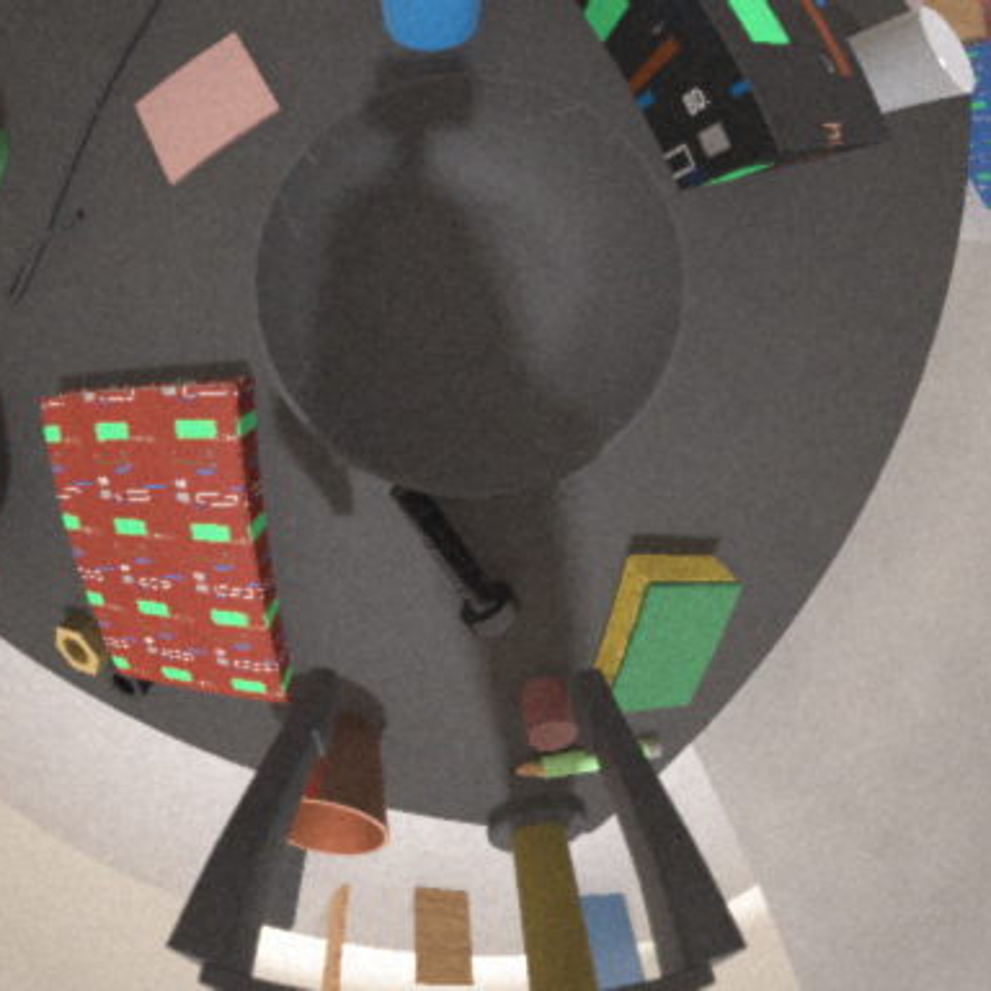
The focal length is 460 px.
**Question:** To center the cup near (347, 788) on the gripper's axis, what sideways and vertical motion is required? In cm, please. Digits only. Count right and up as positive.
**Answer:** -6.2, -11.1

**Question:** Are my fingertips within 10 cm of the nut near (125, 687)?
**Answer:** No

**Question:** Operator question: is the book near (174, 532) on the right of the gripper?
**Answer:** No

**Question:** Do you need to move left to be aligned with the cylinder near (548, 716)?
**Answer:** No

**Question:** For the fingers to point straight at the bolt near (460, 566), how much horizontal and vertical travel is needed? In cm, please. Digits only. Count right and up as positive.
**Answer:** +0.2, +1.0

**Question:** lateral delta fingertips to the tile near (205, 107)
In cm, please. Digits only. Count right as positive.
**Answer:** -11.9

